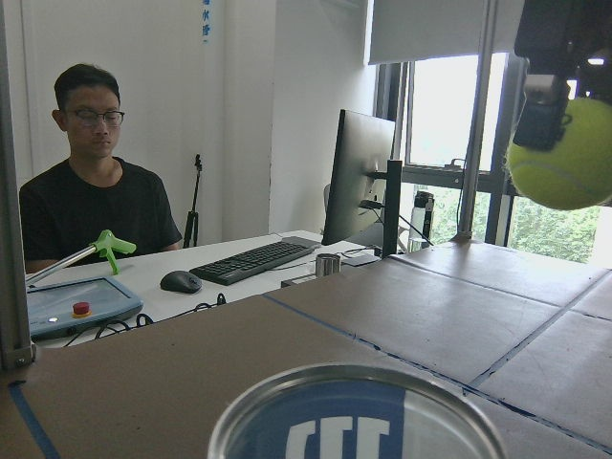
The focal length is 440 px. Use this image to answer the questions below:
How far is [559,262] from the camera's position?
1153 mm

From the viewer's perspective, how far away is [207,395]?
0.50 metres

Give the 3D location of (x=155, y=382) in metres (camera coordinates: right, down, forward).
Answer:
(-0.176, 0.175, 0.519)

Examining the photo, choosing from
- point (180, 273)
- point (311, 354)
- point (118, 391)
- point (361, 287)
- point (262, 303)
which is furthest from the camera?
point (180, 273)

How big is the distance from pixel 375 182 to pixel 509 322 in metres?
0.62

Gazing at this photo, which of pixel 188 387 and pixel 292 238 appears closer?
pixel 188 387

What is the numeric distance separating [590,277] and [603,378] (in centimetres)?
53.6

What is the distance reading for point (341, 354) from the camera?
606 mm

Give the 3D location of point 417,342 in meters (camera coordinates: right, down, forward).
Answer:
(0.163, 0.163, 0.654)

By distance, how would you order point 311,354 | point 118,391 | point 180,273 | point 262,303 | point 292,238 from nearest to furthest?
point 118,391 → point 311,354 → point 262,303 → point 180,273 → point 292,238

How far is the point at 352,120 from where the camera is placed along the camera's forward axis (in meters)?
1.06

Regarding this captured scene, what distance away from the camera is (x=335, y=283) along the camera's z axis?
35.64 inches

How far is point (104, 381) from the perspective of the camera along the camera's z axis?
513 millimetres

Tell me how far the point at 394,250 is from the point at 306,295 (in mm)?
524

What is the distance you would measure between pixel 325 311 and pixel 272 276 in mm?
453

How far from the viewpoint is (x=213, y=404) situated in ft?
1.57

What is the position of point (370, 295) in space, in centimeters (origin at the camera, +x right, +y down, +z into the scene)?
(12.2, 11.9, 84.4)

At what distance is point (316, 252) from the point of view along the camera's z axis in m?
1.45

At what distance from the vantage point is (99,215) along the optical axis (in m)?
1.26

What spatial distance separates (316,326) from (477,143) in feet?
3.09

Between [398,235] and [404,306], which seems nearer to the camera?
[404,306]

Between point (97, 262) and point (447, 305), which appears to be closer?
point (447, 305)

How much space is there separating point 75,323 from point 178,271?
1.010 feet
